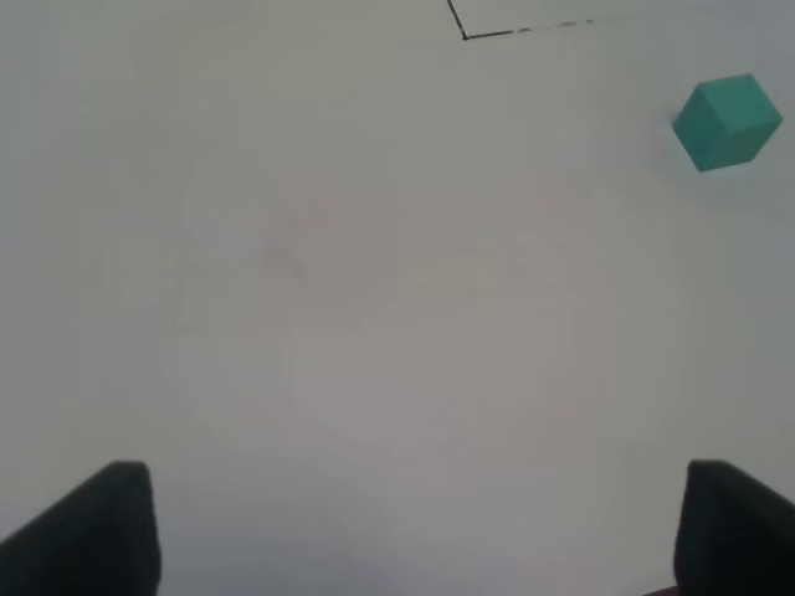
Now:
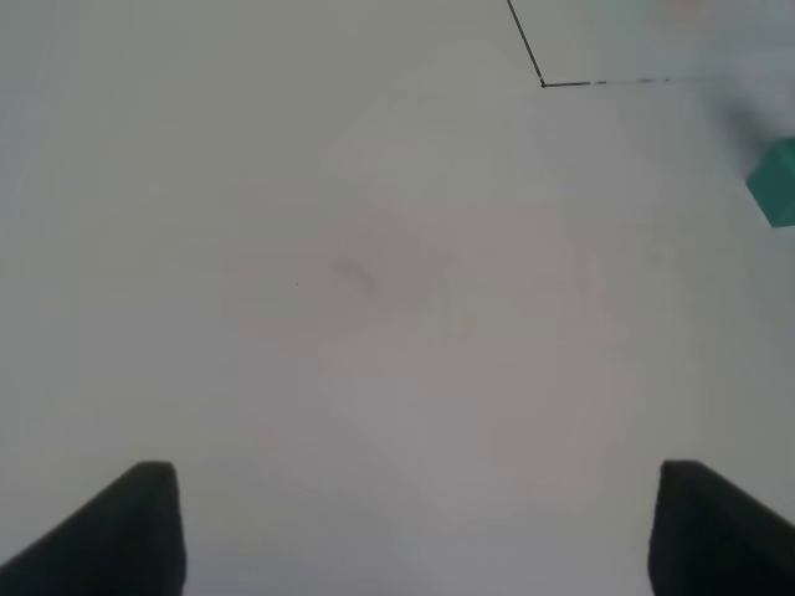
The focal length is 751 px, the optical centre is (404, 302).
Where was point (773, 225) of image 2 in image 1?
[700, 169]
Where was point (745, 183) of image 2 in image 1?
[671, 127]
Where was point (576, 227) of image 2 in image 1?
[508, 191]
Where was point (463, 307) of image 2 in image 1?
[401, 287]
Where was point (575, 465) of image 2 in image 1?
[521, 437]
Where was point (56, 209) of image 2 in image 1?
out of view
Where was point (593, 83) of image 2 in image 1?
[516, 31]
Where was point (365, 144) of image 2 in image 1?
[286, 120]
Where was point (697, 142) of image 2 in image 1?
[623, 87]
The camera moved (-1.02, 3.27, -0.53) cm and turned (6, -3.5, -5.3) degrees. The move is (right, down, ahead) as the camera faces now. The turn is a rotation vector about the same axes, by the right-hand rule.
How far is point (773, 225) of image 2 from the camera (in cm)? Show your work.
In image 1: (700, 169)
Lens distortion: small
Without the rotation = (700, 169) rotated by (-6, 3.5, 5.3) degrees = (758, 277)
Shift in y = 277 − 225 = 52 px
Pixels from centre = 277 − 302 = -25 px
Depth = (focal length × move down − pixels from centre × move ahead) ÷ shift = (751 × 3.27 − (-25) × (-0.53)) ÷ 52 = (2455.77 − 13.25) ÷ 52 = 2442.52 ÷ 52 = 47.0 cm
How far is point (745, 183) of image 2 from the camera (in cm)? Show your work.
In image 1: (671, 127)
Lens distortion: small
Without the rotation = (671, 127) rotated by (-6, 3.5, 5.3) degrees = (730, 232)
Shift in y = 232 − 183 = 49 px
Pixels from centre = 232 − 302 = -70 px
Depth = (focal length × move down − pixels from centre × move ahead) ÷ shift = (751 × 3.27 − (-70) × (-0.53)) ÷ 49 = (2455.77 − 37.1) ÷ 49 = 2418.67 ÷ 49 = 49.4 cm
